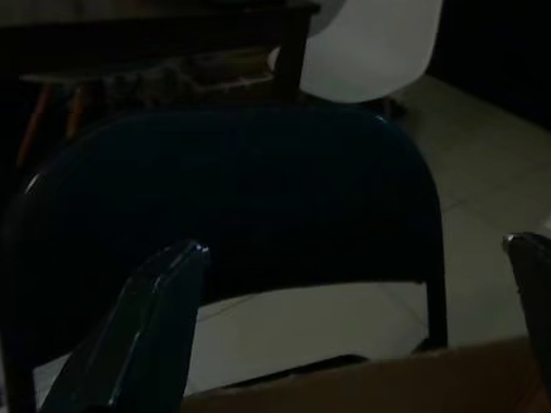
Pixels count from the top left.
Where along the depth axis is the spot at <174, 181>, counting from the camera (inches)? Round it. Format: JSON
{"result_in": 17}
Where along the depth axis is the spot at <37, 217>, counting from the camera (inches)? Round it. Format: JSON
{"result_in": 15}
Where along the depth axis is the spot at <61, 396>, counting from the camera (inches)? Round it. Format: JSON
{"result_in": 3}
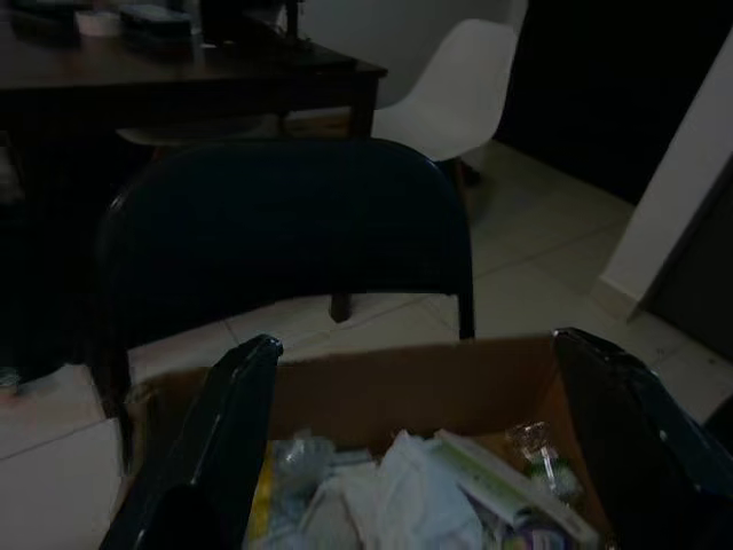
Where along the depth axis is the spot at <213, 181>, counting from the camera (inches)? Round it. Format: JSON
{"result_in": 18}
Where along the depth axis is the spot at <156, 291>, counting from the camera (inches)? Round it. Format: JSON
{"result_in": 18}
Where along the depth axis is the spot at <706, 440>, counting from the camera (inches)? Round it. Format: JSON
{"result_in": 3}
